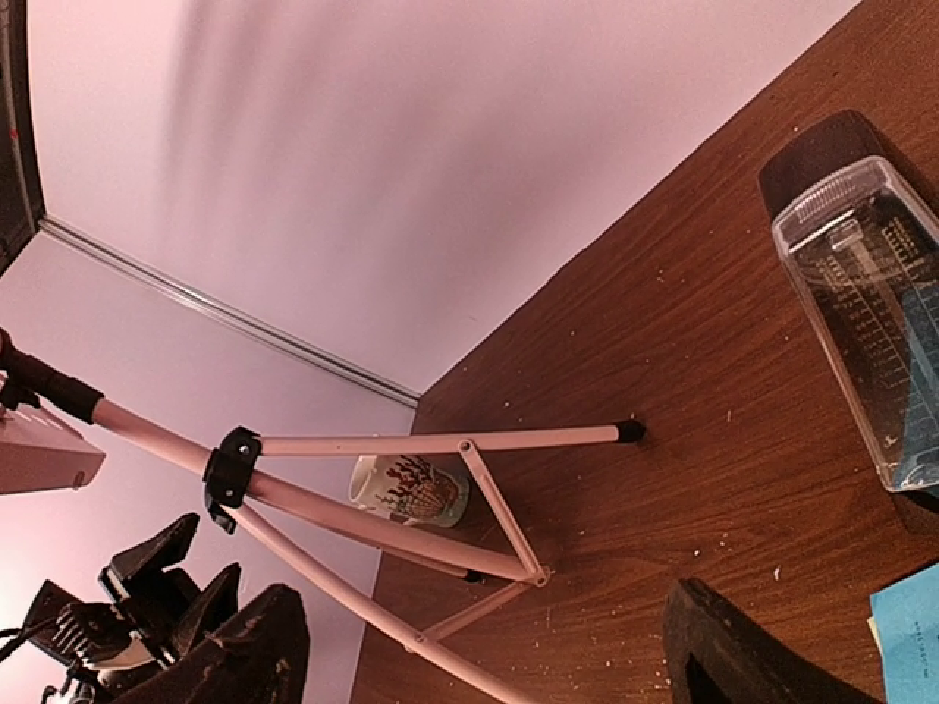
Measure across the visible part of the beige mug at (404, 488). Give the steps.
Actual span ≈ 16.0 cm
Edges: (351, 474), (466, 505)
Span in the image = √((466 - 351)² + (505 - 474)²) = 119 px
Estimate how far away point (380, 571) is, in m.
0.786
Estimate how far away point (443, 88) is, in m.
0.517
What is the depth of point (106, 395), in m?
0.734
